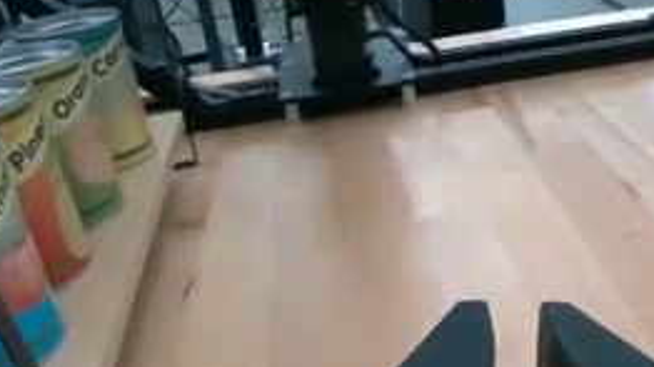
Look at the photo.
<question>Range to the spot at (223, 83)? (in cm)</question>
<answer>83.7</answer>
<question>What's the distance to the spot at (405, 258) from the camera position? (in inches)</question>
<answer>19.1</answer>
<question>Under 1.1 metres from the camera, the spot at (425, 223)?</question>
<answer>yes</answer>
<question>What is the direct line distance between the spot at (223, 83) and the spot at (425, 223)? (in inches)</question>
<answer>14.7</answer>
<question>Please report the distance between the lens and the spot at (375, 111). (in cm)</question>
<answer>73.9</answer>
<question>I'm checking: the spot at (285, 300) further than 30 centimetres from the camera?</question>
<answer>yes</answer>
